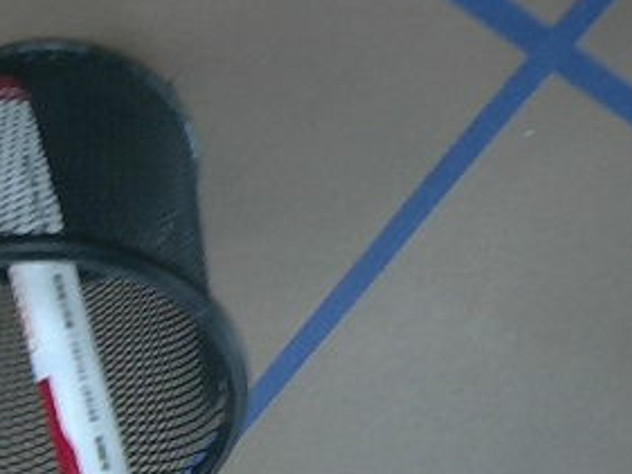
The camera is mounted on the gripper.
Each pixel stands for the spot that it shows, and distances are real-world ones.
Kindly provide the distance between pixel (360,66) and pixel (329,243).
Around 2.6 inches
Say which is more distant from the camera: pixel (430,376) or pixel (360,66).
Pixel (430,376)
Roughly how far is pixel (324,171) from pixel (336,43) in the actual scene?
Around 1.7 inches
